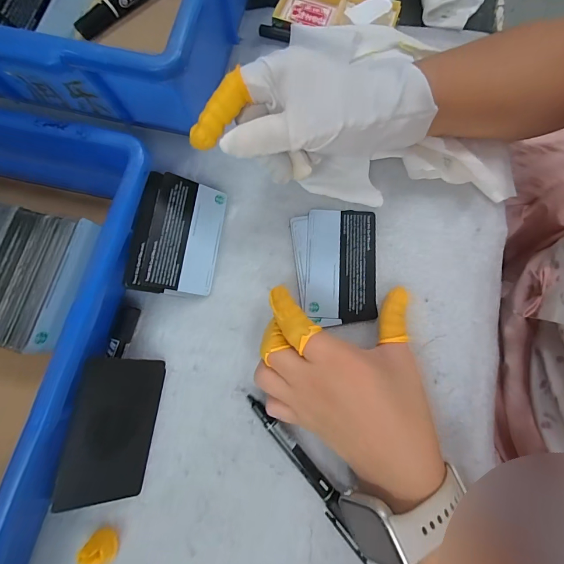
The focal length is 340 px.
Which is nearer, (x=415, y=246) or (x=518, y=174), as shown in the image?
(x=415, y=246)

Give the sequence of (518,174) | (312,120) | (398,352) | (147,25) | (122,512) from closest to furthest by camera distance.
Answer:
(312,120)
(398,352)
(122,512)
(147,25)
(518,174)

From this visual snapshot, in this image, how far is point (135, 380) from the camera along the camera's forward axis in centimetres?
25.4

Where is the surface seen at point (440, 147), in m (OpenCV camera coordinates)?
(0.124, -0.106, 0.256)

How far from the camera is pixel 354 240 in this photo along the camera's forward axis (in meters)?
0.27

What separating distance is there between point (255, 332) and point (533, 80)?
0.27 meters

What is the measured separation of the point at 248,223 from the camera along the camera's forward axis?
0.28 m

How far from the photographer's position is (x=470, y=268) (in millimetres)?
267

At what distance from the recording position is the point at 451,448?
0.807ft

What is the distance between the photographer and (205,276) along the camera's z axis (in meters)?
0.27

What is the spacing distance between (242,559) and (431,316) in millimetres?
211

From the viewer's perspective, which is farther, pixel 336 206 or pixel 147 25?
pixel 147 25

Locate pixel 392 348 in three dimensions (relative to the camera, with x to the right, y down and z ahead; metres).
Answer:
(0.073, 0.043, 0.231)

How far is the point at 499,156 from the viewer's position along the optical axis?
27.1 cm

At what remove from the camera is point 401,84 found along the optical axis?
20.8cm

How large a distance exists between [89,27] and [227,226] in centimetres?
22.5

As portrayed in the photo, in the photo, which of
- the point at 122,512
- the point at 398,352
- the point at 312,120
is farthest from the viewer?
the point at 122,512

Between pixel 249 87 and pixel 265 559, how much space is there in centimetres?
30.1

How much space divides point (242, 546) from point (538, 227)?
1.337 ft

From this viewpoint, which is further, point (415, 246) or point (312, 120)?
point (415, 246)

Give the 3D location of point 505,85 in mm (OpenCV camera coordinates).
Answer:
(160, -140, 226)

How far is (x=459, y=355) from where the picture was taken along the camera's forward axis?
0.26m

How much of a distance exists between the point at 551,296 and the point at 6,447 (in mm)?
416
